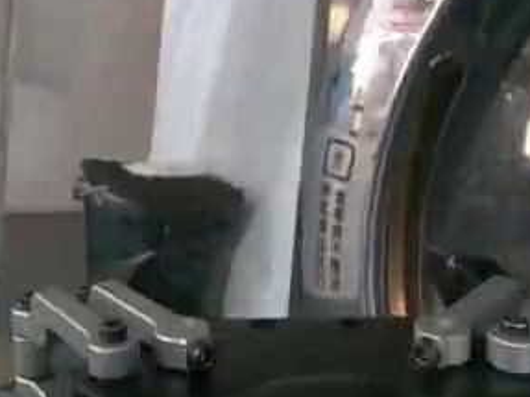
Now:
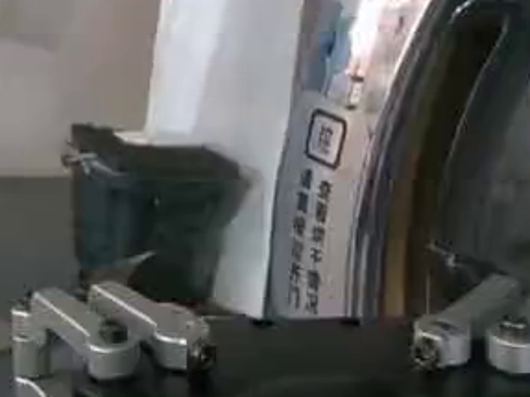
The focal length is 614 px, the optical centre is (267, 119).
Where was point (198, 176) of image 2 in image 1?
[203, 203]
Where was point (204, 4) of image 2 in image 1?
[203, 40]
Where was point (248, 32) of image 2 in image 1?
[246, 65]
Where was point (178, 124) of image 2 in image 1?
[182, 155]
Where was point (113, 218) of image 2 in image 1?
[125, 247]
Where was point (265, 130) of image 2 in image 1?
[266, 157]
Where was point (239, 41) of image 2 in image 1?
[238, 74]
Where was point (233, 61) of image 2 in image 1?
[233, 93]
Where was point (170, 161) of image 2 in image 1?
[178, 191]
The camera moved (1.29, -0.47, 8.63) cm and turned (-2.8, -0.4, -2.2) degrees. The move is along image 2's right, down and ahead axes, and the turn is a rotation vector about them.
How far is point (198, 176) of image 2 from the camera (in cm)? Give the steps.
In image 1: (203, 203)
Lens distortion: small
Corrected for the turn = (203, 203) rotated by (2.8, 0.4, 2.2) degrees = (205, 170)
Shift in x = 205 - 198 = 7 px, too small to triangulate
Depth: about 157.9 cm
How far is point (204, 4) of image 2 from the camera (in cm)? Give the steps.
In image 1: (203, 40)
Lens distortion: small
Corrected for the turn = (203, 40) rotated by (2.8, 0.4, 2.2) degrees = (211, 7)
Shift in x = 211 - 204 = 7 px, too small to triangulate
Depth: about 188.6 cm
